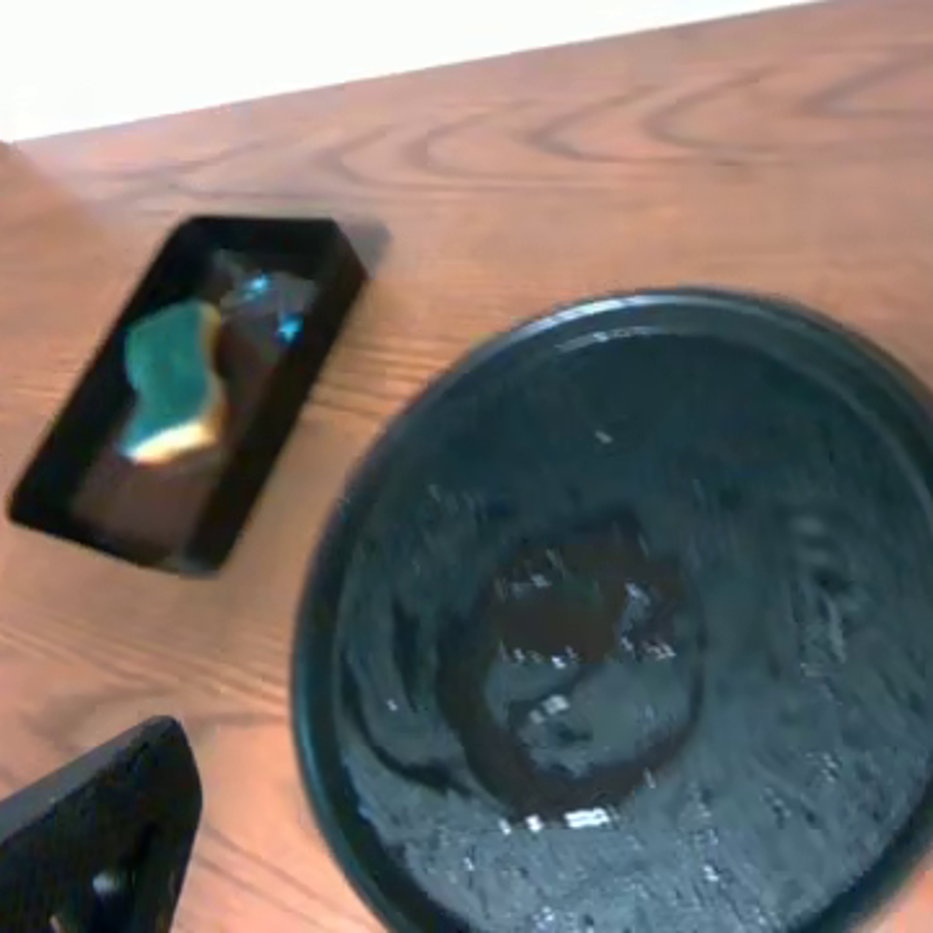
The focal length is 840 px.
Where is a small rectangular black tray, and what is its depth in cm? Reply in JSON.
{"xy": [159, 517], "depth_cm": 57.4}
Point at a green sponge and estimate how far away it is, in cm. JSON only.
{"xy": [174, 423], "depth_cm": 57.2}
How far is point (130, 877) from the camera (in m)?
0.086
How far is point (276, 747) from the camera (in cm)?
46.5
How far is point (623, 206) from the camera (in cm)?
55.2
